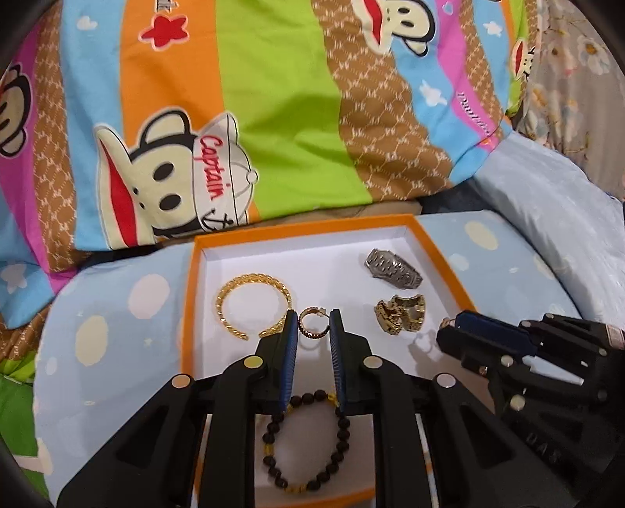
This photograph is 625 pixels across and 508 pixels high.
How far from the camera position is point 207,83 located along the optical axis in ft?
0.709

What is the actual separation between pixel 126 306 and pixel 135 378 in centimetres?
7.2

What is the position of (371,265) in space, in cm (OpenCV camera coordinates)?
(5.2, 1.0, 20.7)

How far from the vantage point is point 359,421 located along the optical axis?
12.5 centimetres

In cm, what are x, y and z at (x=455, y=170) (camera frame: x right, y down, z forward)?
(21.6, -12.5, 30.2)

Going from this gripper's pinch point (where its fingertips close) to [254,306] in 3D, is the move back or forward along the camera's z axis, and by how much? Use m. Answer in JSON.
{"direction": "forward", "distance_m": 0.049}

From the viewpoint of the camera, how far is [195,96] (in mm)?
216

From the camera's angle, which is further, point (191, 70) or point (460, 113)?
point (460, 113)

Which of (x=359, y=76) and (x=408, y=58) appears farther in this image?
(x=408, y=58)

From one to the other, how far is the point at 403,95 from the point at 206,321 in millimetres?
398

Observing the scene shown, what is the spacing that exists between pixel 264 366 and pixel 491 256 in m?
0.275

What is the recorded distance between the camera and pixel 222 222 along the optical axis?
0.258 metres

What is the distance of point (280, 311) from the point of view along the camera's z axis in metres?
0.178

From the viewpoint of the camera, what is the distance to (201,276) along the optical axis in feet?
0.598

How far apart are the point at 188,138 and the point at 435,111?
0.389 meters

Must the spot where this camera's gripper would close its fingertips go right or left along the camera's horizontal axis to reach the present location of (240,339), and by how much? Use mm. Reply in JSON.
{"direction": "left", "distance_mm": 52}

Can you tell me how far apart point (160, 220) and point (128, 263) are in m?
0.062

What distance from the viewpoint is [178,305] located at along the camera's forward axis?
6.93 inches

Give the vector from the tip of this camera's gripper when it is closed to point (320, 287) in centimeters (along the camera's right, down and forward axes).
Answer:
(0.7, -0.8, 6.5)

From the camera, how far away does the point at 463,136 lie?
32.0 cm

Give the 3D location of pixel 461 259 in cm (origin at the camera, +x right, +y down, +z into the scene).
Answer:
(15.8, 0.6, 22.2)

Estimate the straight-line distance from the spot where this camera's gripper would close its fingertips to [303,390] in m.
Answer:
0.056

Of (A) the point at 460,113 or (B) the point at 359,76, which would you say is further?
(A) the point at 460,113

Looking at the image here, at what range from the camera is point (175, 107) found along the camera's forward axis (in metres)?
0.212

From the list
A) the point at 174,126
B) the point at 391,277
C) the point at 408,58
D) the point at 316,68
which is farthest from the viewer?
the point at 408,58

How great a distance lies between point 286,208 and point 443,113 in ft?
1.105

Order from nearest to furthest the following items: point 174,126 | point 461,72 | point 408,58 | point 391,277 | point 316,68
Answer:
point 391,277 → point 174,126 → point 316,68 → point 408,58 → point 461,72
